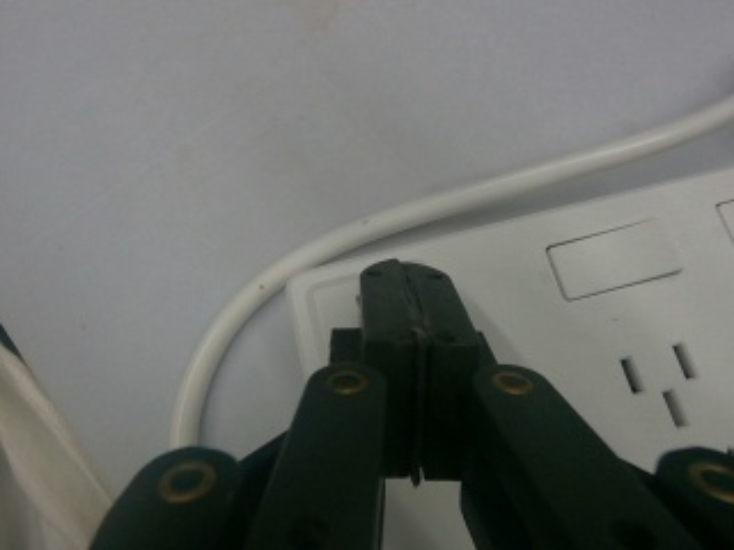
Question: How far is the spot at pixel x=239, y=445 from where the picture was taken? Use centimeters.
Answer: Approximately 13.3 centimeters

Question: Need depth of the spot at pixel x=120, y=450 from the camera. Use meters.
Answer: Approximately 0.133 meters

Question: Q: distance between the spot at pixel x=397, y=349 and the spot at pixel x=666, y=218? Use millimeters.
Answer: Approximately 86 millimeters

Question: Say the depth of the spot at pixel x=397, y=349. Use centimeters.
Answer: Approximately 7.7 centimeters

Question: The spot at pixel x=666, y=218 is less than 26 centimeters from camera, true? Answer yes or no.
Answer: Yes

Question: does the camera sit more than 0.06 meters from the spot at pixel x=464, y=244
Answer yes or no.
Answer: Yes

